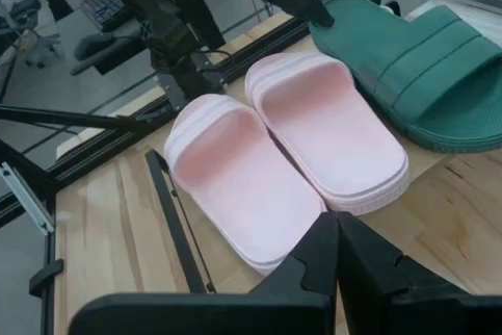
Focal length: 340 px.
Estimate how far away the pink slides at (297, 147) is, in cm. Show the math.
Actual size: about 17.5 cm
Edges: (199, 207), (368, 105)
Size in the image = sqrt((368 - 199)^2 + (207 - 105)^2) = 197 px
Distance from the camera = focal length * actual size / size in the image = 340 * 17.5 / 197 = 30.2 cm
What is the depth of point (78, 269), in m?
0.54
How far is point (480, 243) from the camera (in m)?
0.37
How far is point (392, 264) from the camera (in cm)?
7.0
